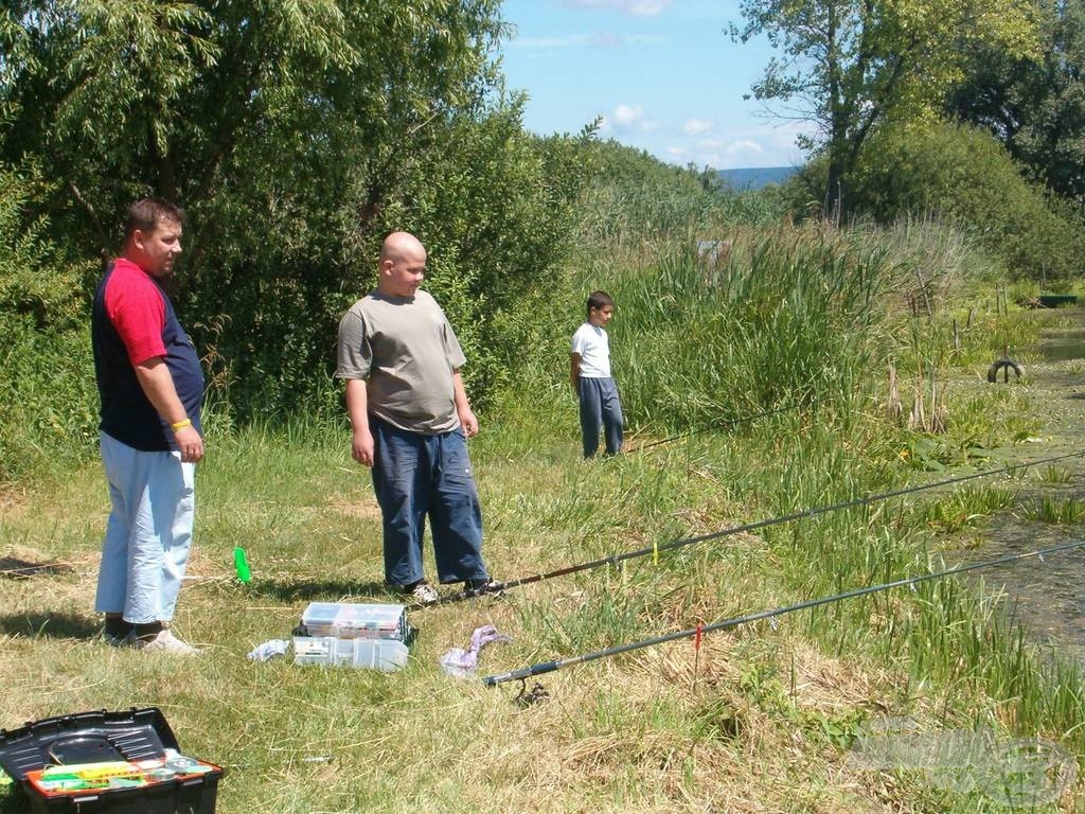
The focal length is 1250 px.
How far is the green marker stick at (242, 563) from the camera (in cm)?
607.8
